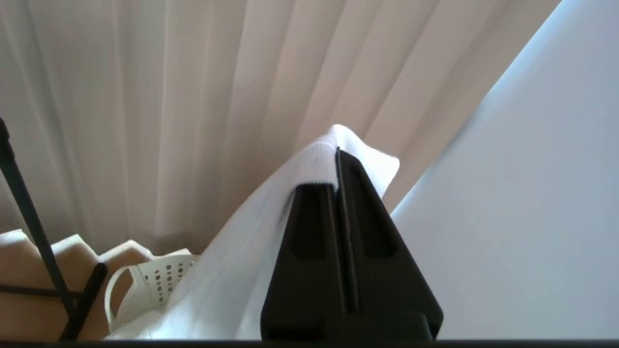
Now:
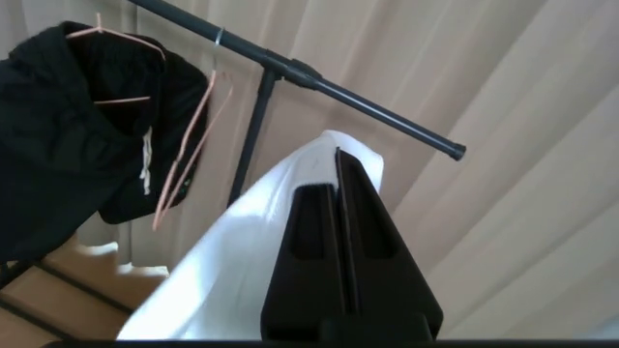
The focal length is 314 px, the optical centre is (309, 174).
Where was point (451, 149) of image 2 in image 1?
out of view
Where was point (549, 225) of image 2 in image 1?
[393, 39]
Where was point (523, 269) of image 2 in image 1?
[382, 100]
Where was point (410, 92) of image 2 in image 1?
out of view
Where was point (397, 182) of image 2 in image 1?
[221, 26]
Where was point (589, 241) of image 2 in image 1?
[431, 48]
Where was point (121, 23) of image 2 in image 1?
out of view
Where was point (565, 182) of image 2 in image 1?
out of view
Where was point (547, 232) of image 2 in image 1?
[393, 48]
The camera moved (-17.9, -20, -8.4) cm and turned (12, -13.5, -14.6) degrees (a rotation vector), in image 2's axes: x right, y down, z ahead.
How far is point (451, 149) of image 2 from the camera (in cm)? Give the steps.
Match in image 1: out of view, so can't triangulate
Estimated depth ≈ 43.7 cm
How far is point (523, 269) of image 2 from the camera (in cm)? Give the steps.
Match in image 1: (382, 100)
Lens distortion: small
Without the rotation = (382, 100) rotated by (-12, 13.5, 14.6) degrees = (473, 195)
Parallax in y = 195 - 269 = -74 px
Pixels from centre = 195 - 174 = 21 px
Depth = (focal length · move down - pixels from centre · move ahead) / parallax = (314 · (-20) - 21 · (-8.4)) / (-74) = (-6280 - (-176.4)) / (-74) = -6103.6 / (-74) = 82.5 cm
